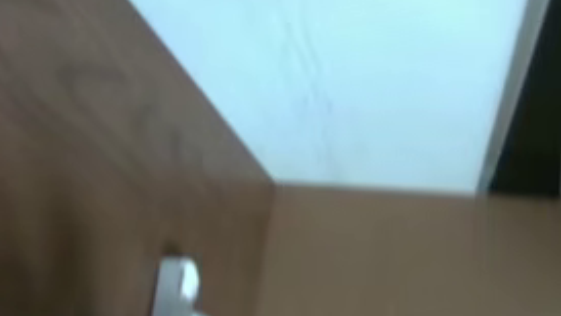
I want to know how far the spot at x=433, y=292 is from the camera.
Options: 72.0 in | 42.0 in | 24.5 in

42.0 in

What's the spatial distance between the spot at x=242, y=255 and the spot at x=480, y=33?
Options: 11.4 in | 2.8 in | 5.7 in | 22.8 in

22.8 in

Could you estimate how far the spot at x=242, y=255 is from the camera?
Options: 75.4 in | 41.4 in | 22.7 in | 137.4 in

41.4 in

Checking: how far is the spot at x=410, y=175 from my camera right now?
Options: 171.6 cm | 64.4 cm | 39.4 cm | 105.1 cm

105.1 cm

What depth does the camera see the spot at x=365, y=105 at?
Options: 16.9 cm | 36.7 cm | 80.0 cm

80.0 cm

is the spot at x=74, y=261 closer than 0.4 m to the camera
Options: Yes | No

No

